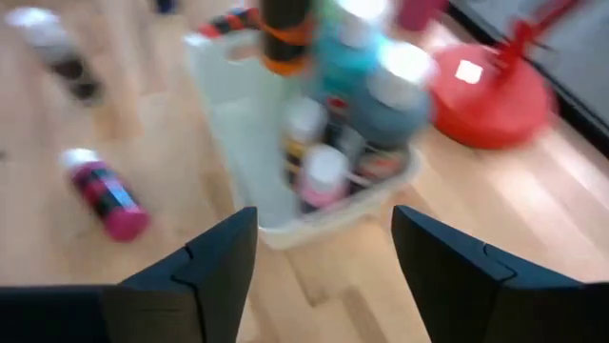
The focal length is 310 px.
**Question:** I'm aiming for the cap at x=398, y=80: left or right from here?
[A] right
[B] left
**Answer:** A

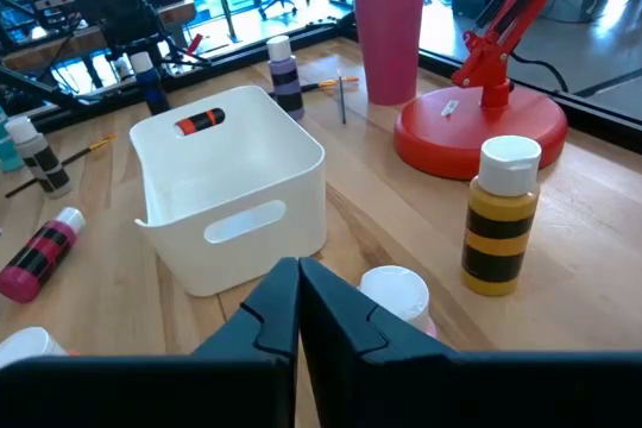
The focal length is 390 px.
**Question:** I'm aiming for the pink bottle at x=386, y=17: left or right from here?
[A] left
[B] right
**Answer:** B

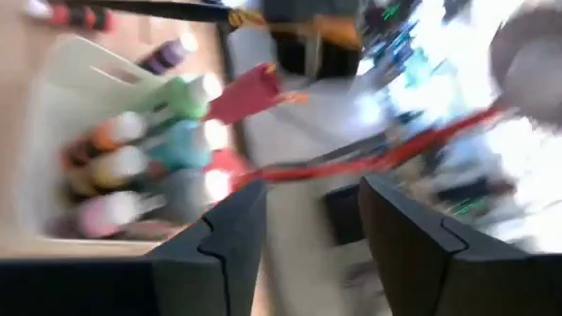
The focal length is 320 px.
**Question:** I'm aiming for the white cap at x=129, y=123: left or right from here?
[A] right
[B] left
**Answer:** B

